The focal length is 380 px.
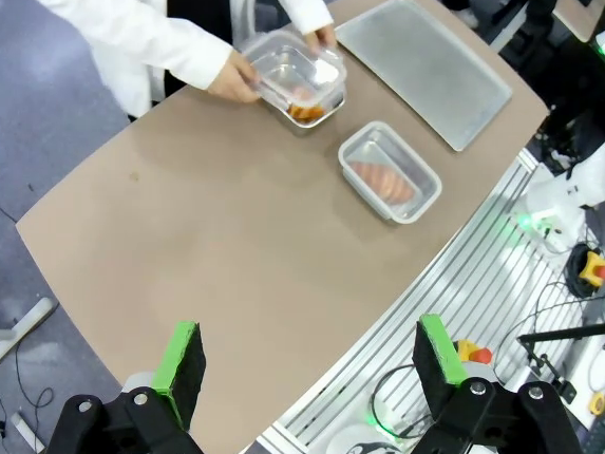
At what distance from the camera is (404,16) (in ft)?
2.91

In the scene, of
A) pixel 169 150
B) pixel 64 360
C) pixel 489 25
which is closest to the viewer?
pixel 169 150

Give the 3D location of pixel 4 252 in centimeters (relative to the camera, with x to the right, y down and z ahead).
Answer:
(-137.2, 12.3, 138.5)

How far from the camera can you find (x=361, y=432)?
2.343 feet

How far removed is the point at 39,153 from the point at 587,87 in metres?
2.83

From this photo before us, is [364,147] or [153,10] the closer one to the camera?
[153,10]

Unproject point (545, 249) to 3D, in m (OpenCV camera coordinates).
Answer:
(0.661, 0.064, 0.899)

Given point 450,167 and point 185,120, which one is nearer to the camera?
point 185,120

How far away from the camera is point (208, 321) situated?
625 millimetres

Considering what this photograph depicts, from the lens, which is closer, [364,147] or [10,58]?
[364,147]

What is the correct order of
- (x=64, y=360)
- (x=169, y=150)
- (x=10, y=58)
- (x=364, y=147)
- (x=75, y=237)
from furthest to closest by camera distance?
1. (x=10, y=58)
2. (x=64, y=360)
3. (x=364, y=147)
4. (x=169, y=150)
5. (x=75, y=237)

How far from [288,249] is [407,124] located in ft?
1.25

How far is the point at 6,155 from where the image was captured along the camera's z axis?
1494 mm

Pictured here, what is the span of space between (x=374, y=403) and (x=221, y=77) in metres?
0.70

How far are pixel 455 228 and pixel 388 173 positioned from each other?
181 millimetres

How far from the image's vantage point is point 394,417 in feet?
2.44

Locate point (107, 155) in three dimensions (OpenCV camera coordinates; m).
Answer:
(-0.380, -0.137, 0.671)

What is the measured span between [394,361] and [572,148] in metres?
1.81

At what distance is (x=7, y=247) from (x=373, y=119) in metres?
1.66

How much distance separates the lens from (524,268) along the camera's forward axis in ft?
2.96

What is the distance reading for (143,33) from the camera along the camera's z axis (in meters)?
0.53

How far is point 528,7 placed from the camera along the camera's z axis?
4.223 feet

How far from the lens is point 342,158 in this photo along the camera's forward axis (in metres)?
0.68
